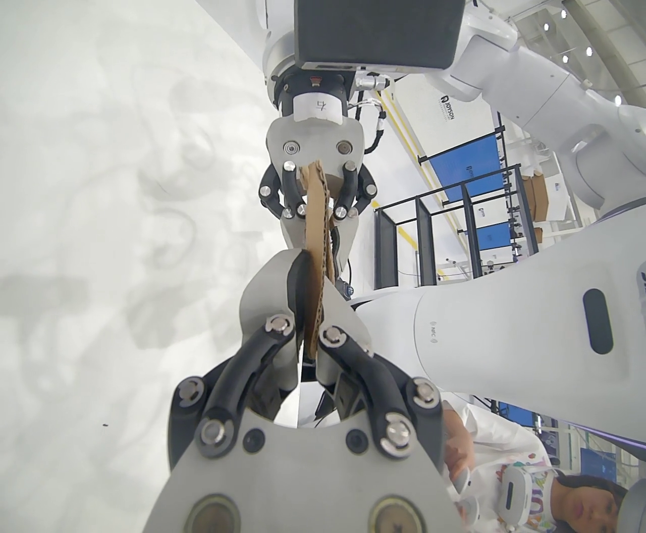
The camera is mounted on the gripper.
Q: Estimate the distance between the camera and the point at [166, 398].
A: About 10.3 inches
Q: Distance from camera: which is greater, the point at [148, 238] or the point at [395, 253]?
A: The point at [395, 253]
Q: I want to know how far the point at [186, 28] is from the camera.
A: About 13.6 inches
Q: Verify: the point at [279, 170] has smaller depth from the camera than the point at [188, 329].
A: Yep
